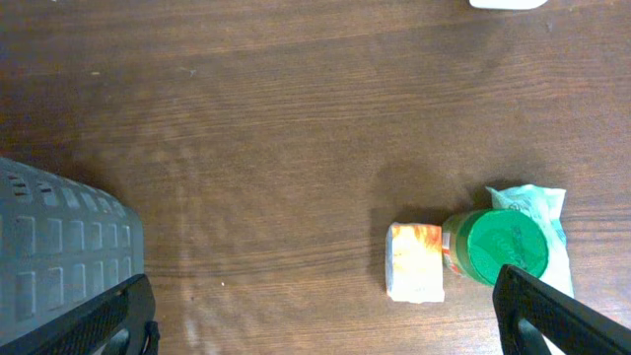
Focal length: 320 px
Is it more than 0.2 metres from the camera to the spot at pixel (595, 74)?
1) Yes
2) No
1)
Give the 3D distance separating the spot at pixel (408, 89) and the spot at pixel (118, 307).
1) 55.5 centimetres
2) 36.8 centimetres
2)
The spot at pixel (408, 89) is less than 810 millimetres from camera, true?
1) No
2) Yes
2)
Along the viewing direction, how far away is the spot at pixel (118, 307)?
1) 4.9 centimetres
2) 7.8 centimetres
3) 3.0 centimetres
2)
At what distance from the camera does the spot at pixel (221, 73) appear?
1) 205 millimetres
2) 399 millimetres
2)
